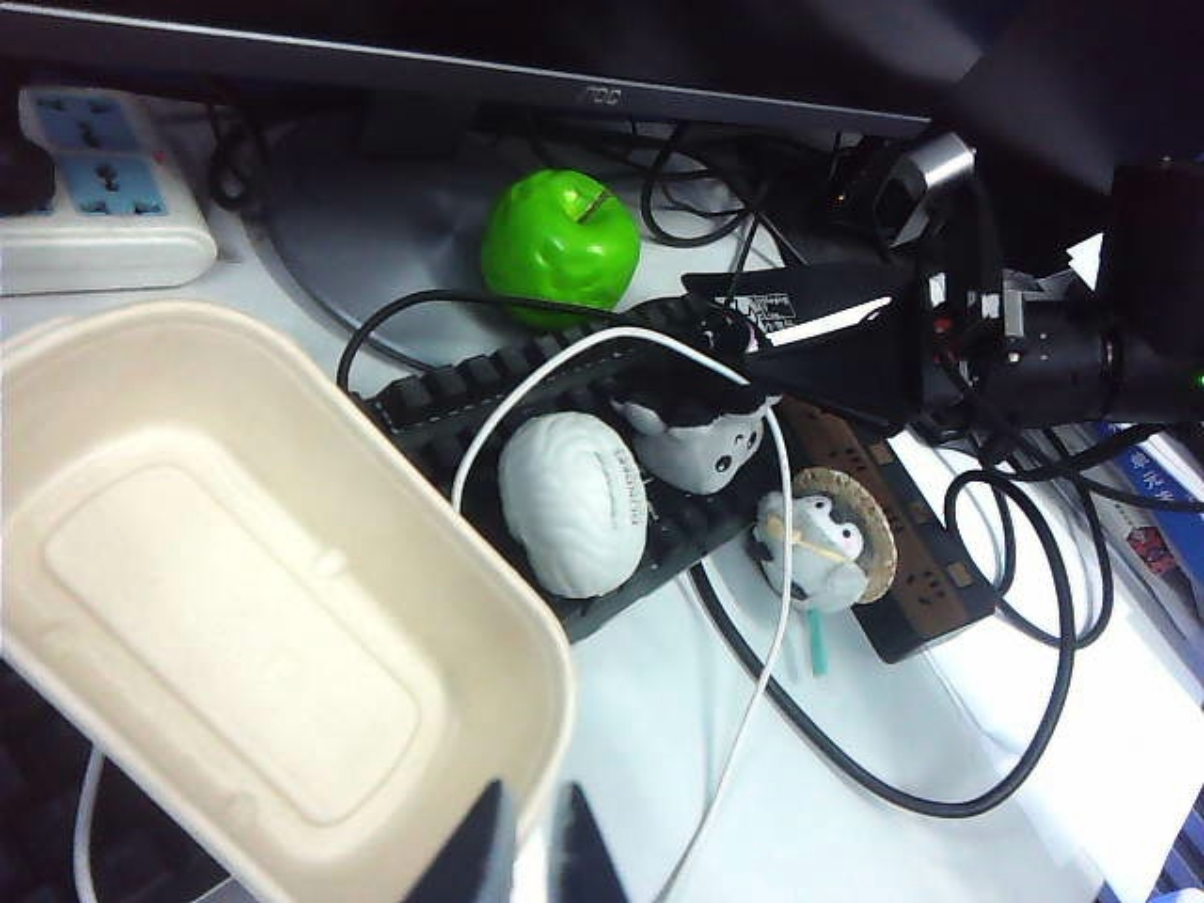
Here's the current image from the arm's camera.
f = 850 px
The real width of the green apple is roughly 7.7 cm.
The green apple lies at roughly 41.7 cm from the camera.
